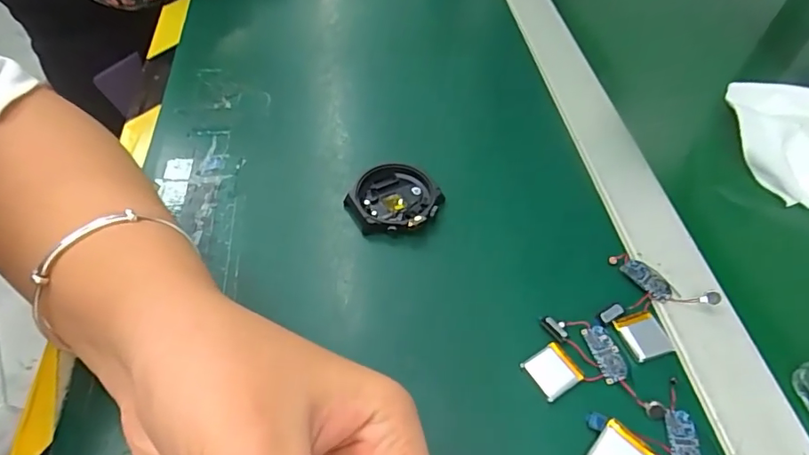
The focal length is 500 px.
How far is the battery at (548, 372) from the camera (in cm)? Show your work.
Opposite edges: (538, 352), (568, 390)
Actual span ≈ 2.3 cm
Span in pixels = √((568 − 538)² + (390 − 352)²) = 48 px
Depth = focal length × actual span / span in pixels = 500 × 2.3 / 48 = 24.0 cm
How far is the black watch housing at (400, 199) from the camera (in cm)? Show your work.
Opposite edges: (343, 201), (444, 200)
Actual span ≈ 6.1 cm
Span in pixels = √((444 − 343)² + (201 − 200)²) = 101 px
Depth = focal length × actual span / span in pixels = 500 × 6.1 / 101 = 30.2 cm
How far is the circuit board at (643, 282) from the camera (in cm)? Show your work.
Opposite edges: (626, 261), (671, 298)
Actual span ≈ 3.2 cm
Span in pixels = √((671 − 626)² + (298 − 261)²) = 58 px
Depth = focal length × actual span / span in pixels = 500 × 3.2 / 58 = 27.6 cm
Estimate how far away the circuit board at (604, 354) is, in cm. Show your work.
Opposite edges: (592, 325), (619, 381)
Actual span ≈ 3.0 cm
Span in pixels = √((619 − 592)² + (381 − 325)²) = 62 px
Depth = focal length × actual span / span in pixels = 500 × 3.0 / 62 = 24.2 cm
